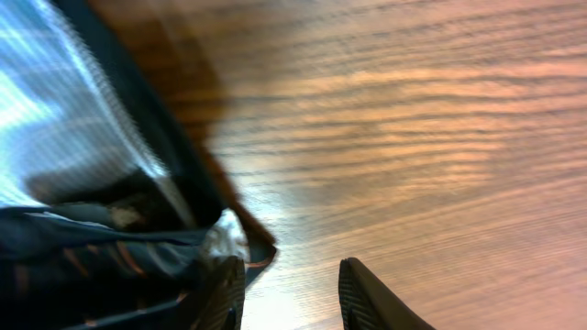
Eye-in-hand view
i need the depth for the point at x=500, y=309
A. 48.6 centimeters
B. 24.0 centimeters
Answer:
B
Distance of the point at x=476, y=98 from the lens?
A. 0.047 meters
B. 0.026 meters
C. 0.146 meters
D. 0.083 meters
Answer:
C
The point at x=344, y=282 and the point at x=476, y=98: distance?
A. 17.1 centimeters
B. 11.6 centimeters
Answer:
B
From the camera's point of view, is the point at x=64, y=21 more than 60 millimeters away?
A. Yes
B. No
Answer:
A
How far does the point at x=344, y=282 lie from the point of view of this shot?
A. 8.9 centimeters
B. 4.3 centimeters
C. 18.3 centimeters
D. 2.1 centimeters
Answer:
A
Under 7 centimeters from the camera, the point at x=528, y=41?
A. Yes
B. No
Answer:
B
